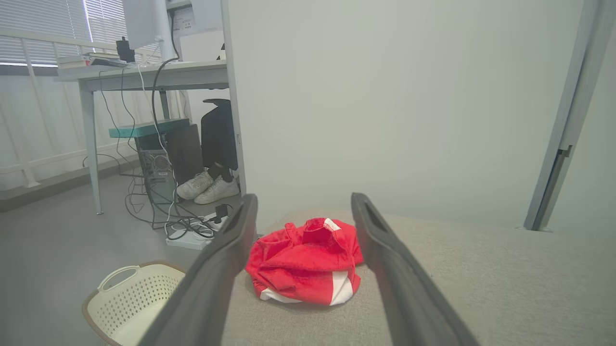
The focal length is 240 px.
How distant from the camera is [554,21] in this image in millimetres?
543

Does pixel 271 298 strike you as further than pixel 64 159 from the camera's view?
No

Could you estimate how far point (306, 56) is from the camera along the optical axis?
0.73 m

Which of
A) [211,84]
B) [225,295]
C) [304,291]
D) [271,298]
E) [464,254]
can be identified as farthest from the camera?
[211,84]

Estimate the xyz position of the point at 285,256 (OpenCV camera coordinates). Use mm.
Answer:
(-33, 103, 333)

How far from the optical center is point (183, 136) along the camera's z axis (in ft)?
5.09

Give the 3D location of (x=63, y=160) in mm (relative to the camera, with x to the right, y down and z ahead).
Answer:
(-2016, -199, 1847)

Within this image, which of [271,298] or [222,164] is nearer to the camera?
[271,298]

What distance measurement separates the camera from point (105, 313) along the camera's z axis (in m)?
0.63

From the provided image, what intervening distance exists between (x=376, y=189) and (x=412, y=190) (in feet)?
0.37

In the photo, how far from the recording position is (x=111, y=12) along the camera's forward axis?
229.9 centimetres

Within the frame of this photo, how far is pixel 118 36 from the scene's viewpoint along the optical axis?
232.1 cm

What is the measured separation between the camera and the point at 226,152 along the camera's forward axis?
5.140ft

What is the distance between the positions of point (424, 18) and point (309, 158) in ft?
1.72

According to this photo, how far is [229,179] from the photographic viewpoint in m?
1.60

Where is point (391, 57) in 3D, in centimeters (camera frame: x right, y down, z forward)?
(24.0, -36.7, 67.5)

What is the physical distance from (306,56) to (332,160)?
0.34 metres

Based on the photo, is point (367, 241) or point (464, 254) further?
point (464, 254)

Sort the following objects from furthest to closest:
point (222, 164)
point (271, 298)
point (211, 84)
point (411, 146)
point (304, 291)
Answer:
1. point (222, 164)
2. point (211, 84)
3. point (411, 146)
4. point (271, 298)
5. point (304, 291)

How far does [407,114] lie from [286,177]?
0.47m

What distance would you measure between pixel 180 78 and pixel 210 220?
27.09 inches

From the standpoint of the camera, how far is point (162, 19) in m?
0.92

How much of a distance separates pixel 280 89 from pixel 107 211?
1.47 m
